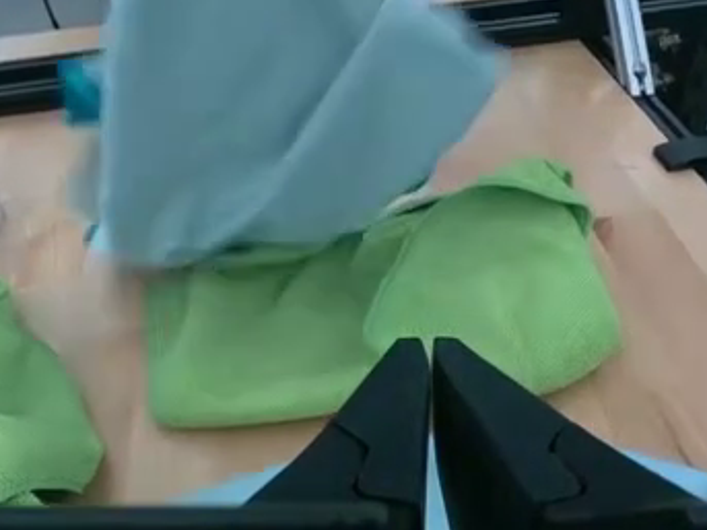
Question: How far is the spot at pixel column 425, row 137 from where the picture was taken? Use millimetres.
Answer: 312

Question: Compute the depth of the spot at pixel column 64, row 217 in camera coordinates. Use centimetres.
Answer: 48.1

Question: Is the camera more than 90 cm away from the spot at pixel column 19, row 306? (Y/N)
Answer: N.

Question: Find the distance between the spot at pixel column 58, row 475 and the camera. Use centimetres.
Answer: 29.1

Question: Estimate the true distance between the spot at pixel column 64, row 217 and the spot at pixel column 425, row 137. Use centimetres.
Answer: 29.5

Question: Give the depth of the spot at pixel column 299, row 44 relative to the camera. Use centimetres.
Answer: 28.7

